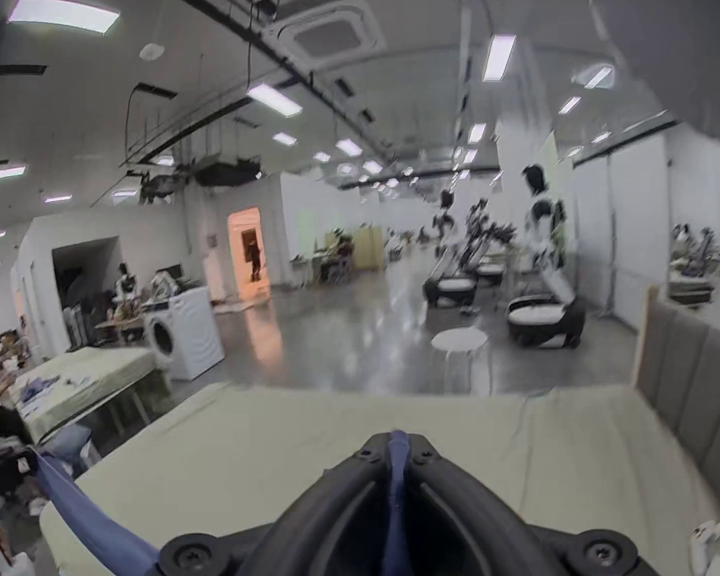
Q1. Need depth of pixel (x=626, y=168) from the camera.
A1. About 1.82 m

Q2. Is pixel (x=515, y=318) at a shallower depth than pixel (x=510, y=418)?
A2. No

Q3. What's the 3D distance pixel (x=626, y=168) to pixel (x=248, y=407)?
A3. About 3.52 m

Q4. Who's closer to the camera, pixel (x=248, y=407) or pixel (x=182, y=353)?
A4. Pixel (x=248, y=407)

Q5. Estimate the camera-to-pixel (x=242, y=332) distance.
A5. About 4.22 m

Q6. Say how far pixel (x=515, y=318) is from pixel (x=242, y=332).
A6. About 3.76 m

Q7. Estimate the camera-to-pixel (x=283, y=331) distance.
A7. About 3.95 m

